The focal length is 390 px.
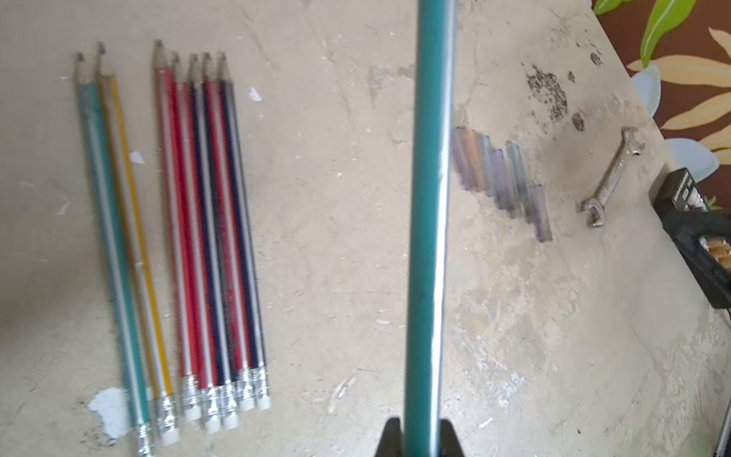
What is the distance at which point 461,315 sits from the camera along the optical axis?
10.46 inches

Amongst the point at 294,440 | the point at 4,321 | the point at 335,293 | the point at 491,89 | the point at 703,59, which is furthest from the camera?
the point at 703,59

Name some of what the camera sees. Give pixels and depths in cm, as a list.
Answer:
- teal pencil (428,182): 6.7 cm

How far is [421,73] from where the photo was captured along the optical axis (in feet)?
0.22

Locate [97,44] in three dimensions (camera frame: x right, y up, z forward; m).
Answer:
(-0.136, 0.089, 0.219)

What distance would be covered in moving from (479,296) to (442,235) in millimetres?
224

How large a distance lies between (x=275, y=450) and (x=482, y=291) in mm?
162

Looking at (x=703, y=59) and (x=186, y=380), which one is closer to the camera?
(x=186, y=380)

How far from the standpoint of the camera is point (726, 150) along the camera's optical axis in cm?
43.6

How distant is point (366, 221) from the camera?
10.01 inches

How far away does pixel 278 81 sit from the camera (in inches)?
9.95

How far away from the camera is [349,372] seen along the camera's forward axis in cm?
22.9

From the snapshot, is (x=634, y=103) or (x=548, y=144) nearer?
(x=548, y=144)

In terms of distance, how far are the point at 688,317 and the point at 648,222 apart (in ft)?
0.34

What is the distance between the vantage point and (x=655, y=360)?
1.106 ft

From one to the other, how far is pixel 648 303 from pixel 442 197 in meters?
0.40

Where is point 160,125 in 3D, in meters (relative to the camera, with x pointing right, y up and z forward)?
(-0.106, 0.051, 0.219)

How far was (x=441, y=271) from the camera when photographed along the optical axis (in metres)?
0.07
